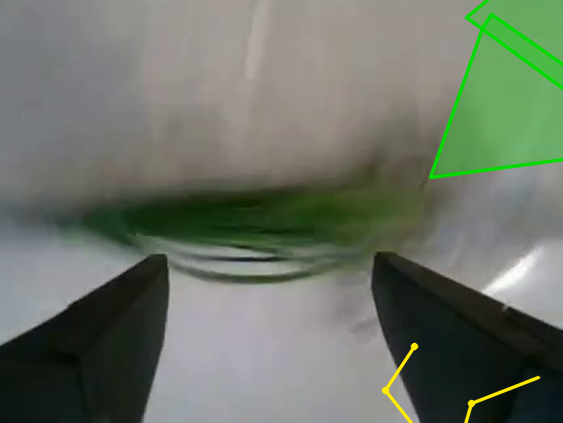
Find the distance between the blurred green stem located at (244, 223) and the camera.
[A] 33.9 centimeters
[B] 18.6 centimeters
B
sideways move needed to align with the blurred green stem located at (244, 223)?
left: 0.4 centimeters
